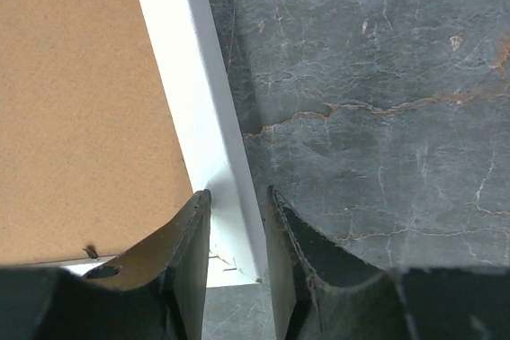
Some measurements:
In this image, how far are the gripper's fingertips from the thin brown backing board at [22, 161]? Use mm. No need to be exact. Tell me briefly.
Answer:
120 mm from the fingertips.
